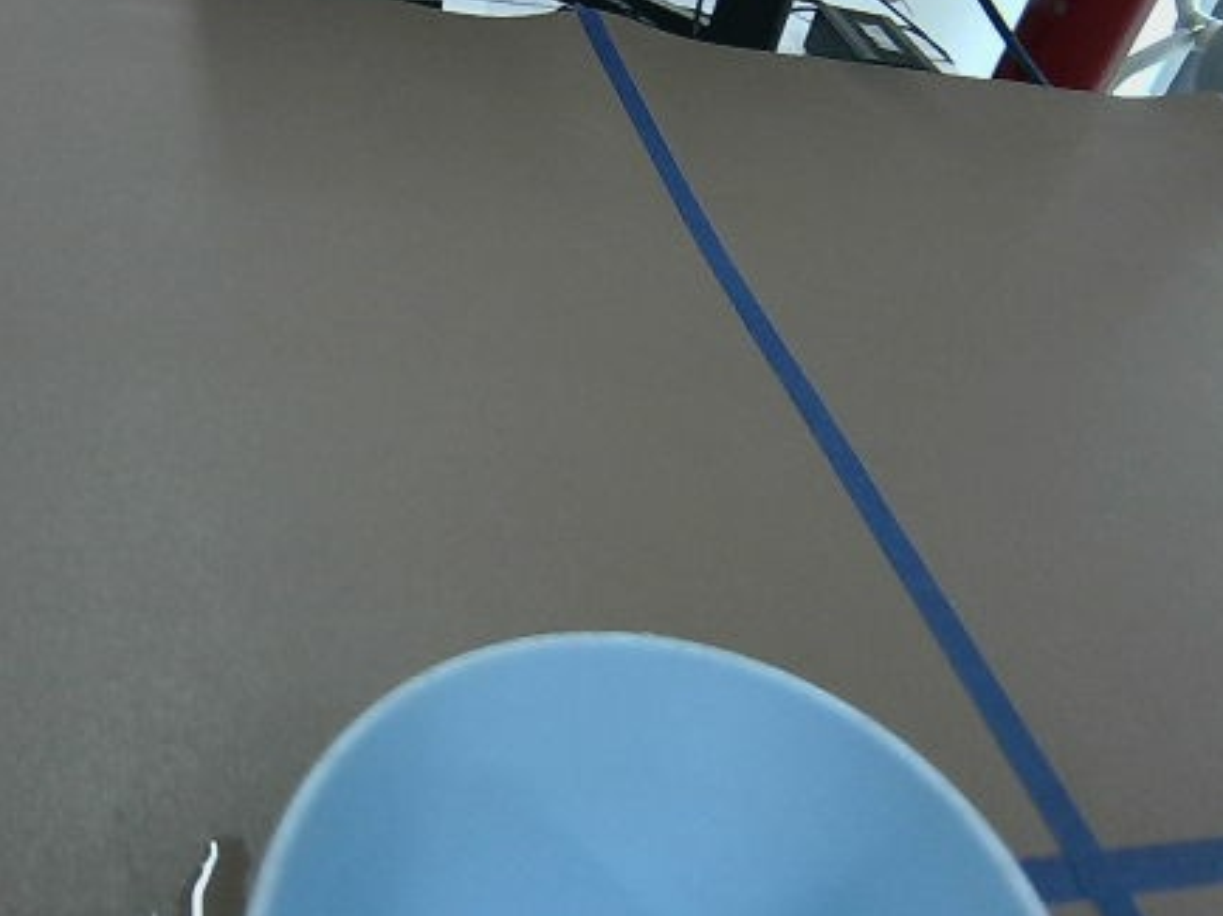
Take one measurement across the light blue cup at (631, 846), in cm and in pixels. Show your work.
Real size: about 9.5 cm
Edge pixels: (271, 846), (1001, 846)
Apparent size = 1001 - 271 = 730 px
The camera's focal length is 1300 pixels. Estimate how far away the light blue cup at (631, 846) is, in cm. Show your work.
Distance = focal length * real size / apparent size = 1300 * 9.5 / 730 = 16.9 cm
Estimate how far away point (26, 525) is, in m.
0.28
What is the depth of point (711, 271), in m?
0.43
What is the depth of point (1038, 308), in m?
0.46
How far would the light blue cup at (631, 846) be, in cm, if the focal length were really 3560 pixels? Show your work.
Distance = focal length * real size / apparent size = 3560 * 9.5 / 730 = 46.3 cm
